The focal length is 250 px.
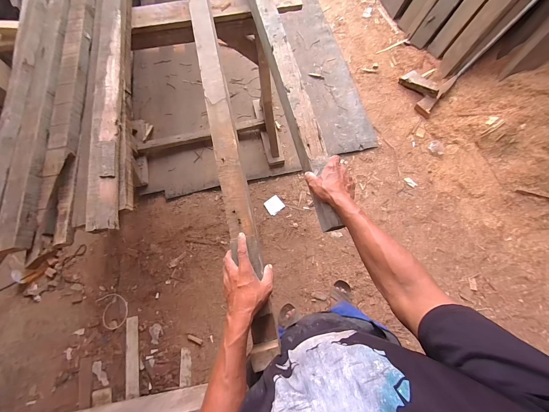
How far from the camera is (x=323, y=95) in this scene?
1.730 metres

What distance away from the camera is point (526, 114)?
145.3 centimetres

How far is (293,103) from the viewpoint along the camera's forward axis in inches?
26.53

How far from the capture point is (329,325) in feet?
1.843

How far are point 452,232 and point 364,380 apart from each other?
4.817 ft

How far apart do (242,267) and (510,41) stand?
78.26 inches

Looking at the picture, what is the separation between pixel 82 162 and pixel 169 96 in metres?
1.232

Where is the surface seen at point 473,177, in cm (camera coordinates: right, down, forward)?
(119.9, -17.1, 151.7)

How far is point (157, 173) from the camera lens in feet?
4.922

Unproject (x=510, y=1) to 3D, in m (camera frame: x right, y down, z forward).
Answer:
(1.232, -1.064, 1.312)

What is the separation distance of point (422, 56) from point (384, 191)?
3.403ft

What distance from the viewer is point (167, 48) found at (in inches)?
72.52

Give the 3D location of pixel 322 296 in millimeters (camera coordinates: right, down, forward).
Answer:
(256, 484, 1352)

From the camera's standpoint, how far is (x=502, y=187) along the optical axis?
4.770 ft

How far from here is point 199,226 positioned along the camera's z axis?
1467mm

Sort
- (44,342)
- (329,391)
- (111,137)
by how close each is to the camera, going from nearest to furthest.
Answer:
(329,391), (111,137), (44,342)

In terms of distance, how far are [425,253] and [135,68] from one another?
224.8 cm

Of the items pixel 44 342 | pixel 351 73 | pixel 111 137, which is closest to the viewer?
pixel 111 137

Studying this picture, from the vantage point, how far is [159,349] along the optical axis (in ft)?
4.262

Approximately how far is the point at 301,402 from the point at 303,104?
63.1cm

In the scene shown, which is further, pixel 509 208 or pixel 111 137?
pixel 509 208

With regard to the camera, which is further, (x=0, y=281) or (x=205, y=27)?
(x=0, y=281)

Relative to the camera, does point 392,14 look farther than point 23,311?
Yes
